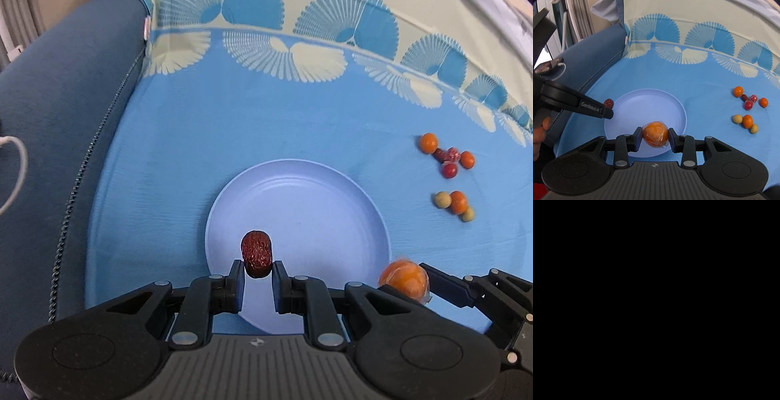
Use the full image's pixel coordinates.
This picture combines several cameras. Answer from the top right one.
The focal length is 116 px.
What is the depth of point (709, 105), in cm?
31.6
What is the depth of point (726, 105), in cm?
31.0
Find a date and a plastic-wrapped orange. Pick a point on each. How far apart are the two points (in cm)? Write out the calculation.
Date: at (608, 103), depth ~ 21.2 cm
Plastic-wrapped orange: at (655, 135), depth ~ 13.1 cm
Offset in the image plane ~ 9.8 cm
Depth offset = 21.2 - 13.1 = 8.1 cm
Straight-line distance = sqrt(offset in the image plane**2 + depth offset**2) = sqrt(9.8**2 + 8.1**2) = 12.7 cm
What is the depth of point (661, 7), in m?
0.442
